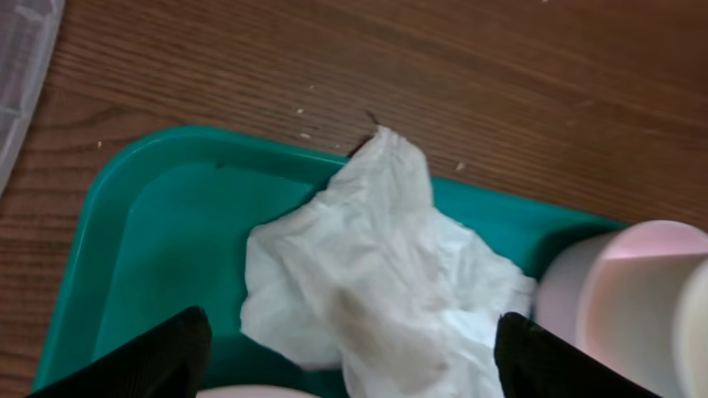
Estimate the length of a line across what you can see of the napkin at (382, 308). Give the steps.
True span ≈ 11.6 cm
Opposite edges: (313, 369), (471, 231)
Span in the image = √((471 - 313)² + (369 - 231)²) = 210 px
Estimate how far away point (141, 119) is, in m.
0.182
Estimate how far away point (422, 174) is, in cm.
18.8
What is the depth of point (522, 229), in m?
0.225
